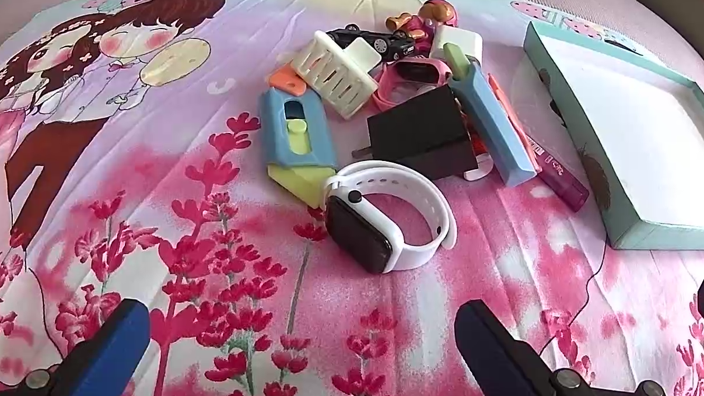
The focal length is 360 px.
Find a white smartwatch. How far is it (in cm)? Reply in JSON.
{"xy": [356, 223], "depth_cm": 14.4}
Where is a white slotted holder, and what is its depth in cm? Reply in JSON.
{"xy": [333, 71], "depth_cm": 20.6}
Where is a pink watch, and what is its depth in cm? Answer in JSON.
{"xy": [405, 79], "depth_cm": 24.3}
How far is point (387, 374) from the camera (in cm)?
12.5
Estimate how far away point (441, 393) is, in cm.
11.8
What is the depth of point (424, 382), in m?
0.12
